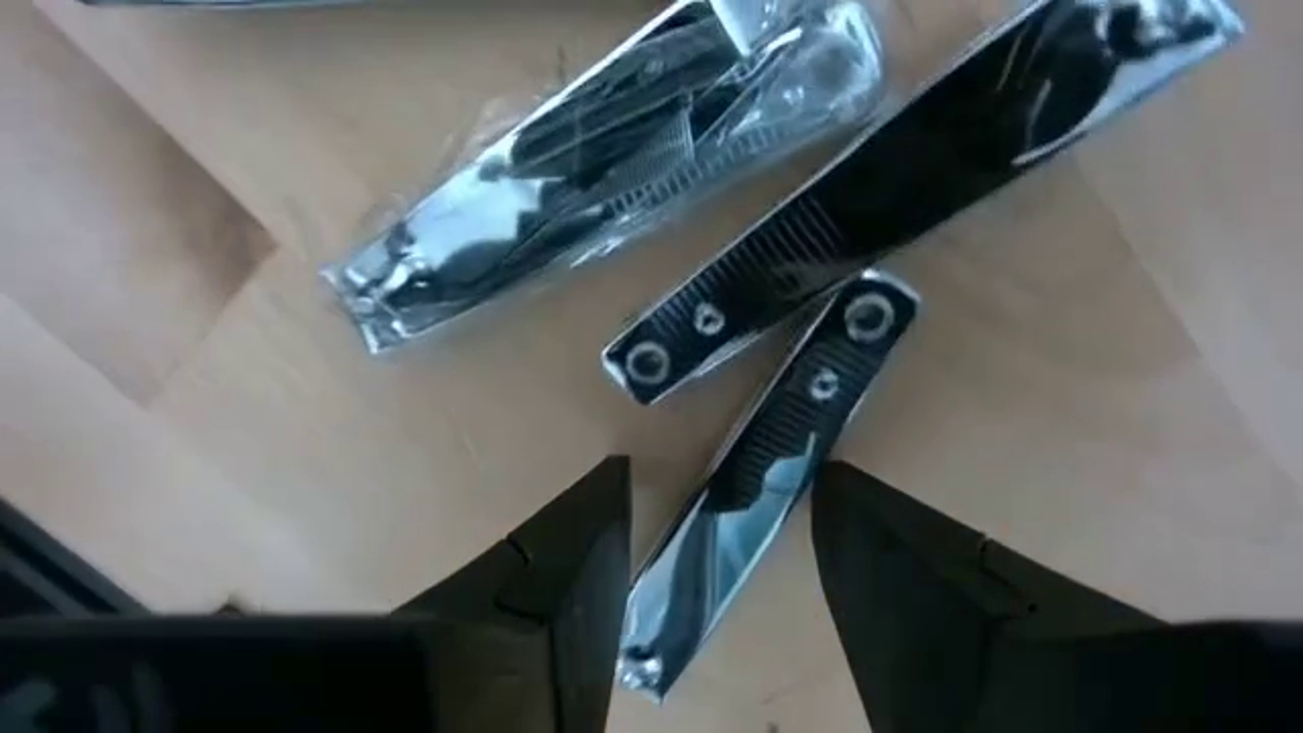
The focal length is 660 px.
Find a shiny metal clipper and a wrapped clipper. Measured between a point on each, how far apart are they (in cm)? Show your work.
Shiny metal clipper: at (764, 479), depth ≈ 9.8 cm
Wrapped clipper: at (601, 174), depth ≈ 8.4 cm
Difference across the image ≈ 4.7 cm
Depth difference = 9.8 − 8.4 = 1.4 cm
Straight-line distance = √(difference across the image² + depth difference²) = √(4.7² + 1.4²) = 4.9 cm
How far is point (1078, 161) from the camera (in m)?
0.081
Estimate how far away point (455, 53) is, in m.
0.084
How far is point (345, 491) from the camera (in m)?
0.116
